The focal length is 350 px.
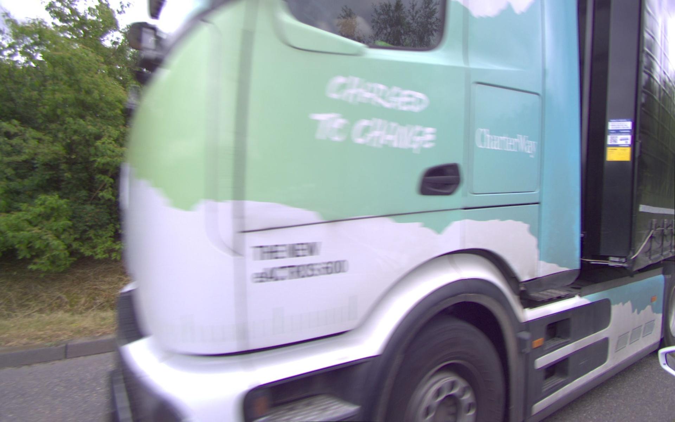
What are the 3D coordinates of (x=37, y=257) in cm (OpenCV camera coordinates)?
(-441, 61, 504)

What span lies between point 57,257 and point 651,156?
706 cm

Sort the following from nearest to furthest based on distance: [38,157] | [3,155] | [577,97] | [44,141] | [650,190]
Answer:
[577,97]
[650,190]
[38,157]
[3,155]
[44,141]

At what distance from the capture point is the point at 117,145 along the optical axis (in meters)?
5.46

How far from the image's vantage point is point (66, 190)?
18.6 feet

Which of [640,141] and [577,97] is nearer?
[577,97]

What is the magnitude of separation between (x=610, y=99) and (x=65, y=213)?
269 inches

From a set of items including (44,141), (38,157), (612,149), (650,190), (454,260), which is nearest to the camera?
(454,260)

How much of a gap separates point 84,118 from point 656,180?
22.9 ft

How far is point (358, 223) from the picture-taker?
1.58 m

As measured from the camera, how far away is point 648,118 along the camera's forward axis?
3.06m

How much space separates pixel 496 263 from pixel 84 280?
5.99 m

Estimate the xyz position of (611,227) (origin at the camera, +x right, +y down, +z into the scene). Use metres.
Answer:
(2.22, 0.11, 2.84)

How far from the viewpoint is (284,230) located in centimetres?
206

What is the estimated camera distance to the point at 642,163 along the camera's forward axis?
10.2 ft

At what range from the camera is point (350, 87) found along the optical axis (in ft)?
5.21

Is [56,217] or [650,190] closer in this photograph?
[650,190]

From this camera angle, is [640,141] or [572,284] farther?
[640,141]

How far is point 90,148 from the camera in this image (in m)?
5.25

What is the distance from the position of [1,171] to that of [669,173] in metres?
8.00

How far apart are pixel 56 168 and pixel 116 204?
1.14 meters

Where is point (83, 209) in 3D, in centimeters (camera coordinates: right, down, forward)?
(-396, -6, 534)

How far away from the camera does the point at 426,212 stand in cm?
166
